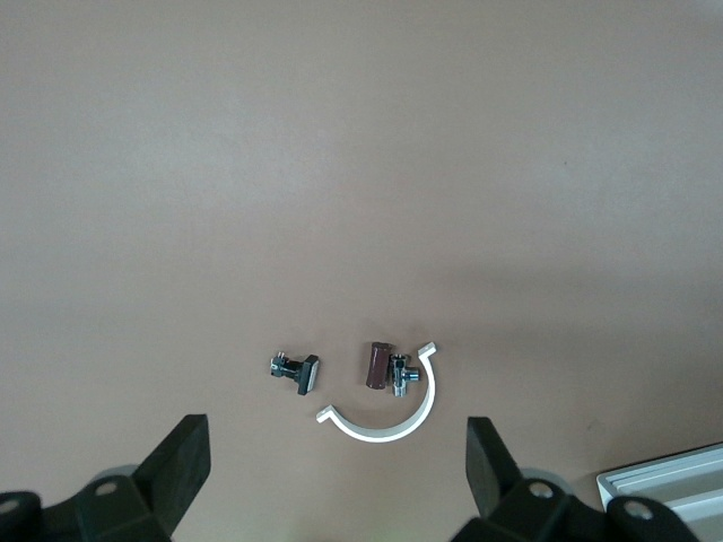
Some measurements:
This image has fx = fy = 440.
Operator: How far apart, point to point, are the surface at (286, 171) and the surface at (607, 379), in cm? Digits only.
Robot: 54.8
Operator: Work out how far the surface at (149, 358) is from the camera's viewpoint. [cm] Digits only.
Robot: 63.3
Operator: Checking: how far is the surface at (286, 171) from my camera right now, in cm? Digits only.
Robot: 59.1
